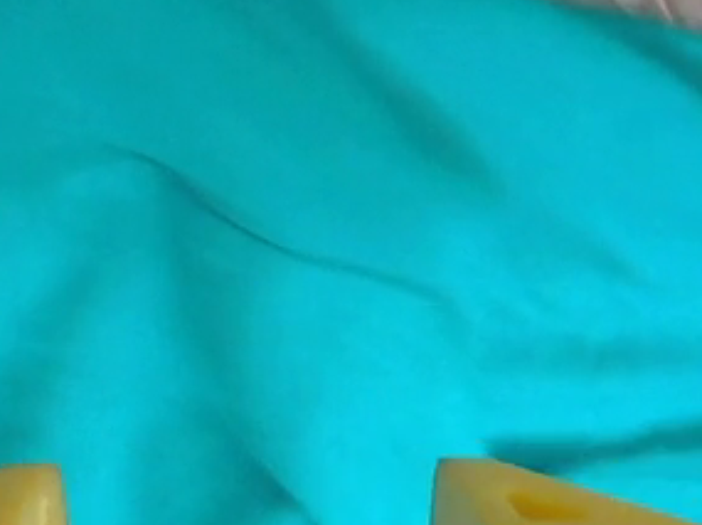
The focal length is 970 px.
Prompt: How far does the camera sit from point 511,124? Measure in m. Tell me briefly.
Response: Point 511,124 lies at roughly 0.209 meters from the camera.

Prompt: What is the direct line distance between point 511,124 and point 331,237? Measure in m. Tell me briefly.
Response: The 3D distance between point 511,124 and point 331,237 comes to 0.046 meters.

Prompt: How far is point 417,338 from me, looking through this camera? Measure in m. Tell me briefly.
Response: The range from the camera to point 417,338 is 0.233 meters.

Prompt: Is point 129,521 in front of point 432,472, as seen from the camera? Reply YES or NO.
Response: YES.

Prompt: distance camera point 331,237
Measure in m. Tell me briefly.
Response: In camera coordinates, point 331,237 has a depth of 0.200 meters.

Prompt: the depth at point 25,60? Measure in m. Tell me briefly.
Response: From the viewpoint of this photo, point 25,60 is 0.148 meters away.

